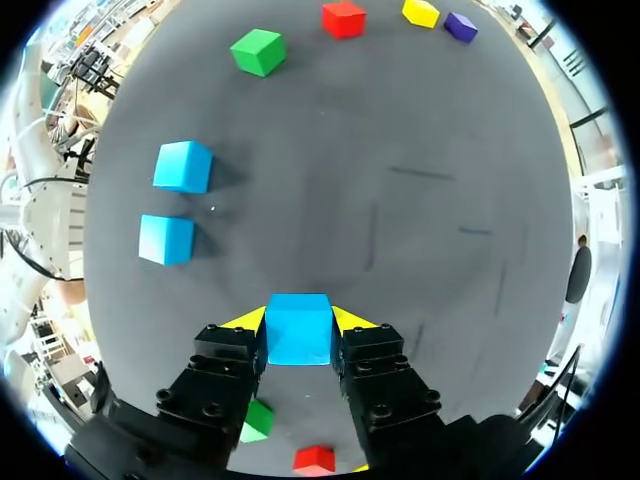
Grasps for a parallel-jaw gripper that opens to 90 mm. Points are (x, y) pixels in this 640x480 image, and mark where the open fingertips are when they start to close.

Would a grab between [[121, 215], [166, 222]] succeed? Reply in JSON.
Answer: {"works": false, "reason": "finger_hits_object"}

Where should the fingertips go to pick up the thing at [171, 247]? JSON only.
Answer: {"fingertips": [[151, 203], [189, 288]]}

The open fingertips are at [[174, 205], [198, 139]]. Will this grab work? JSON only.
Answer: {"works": true}

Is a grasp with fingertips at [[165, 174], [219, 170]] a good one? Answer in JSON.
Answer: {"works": true}

